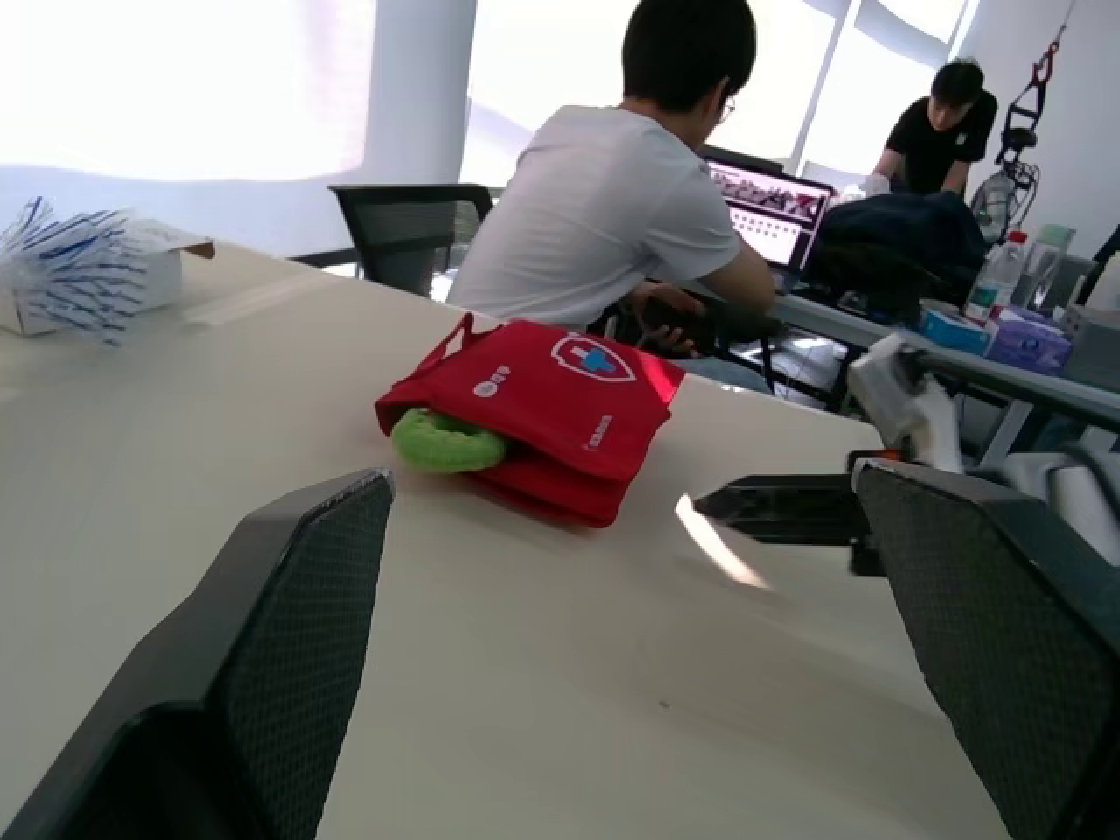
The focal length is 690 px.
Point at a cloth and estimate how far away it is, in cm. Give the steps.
Pixel: (608, 205)
Edge pixels: (508, 186), (674, 281)
Span in pixels = √((674 − 508)² + (281 − 186)²) = 191 px
Real span ≈ 28.8 cm
Depth = focal length × real span / span in pixels = 690 × 28.8 / 191 = 104.0 cm
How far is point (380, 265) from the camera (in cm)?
110.1
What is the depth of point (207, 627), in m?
0.062
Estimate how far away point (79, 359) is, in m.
0.453
